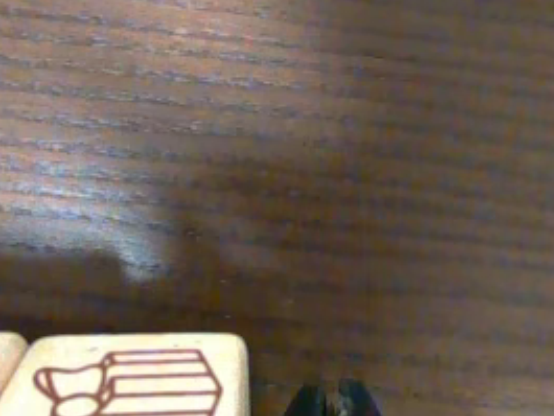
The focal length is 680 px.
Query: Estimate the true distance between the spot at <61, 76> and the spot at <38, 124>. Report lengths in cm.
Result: approx 0.8cm
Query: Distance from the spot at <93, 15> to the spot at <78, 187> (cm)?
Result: I get 2.5cm.
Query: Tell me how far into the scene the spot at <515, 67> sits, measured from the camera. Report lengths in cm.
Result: That's 9.8cm.
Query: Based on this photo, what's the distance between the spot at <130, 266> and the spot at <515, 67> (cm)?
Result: Approximately 6.4cm.
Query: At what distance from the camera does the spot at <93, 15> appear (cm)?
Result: The spot at <93, 15> sits about 9.9cm away.
